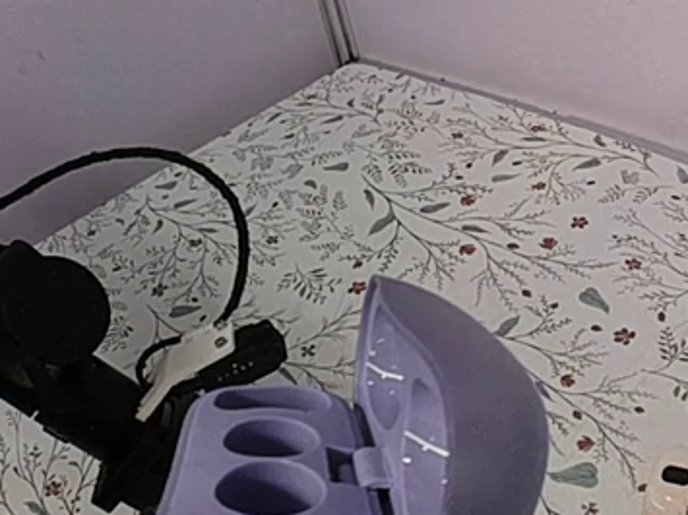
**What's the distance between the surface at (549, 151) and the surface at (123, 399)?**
It comes to 20.0 in.

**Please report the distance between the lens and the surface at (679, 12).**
About 21.7 in from the camera.

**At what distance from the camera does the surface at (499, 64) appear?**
Close to 30.9 in.

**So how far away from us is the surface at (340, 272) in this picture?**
Its depth is about 24.1 in.

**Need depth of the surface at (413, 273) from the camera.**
The depth is 23.1 in.

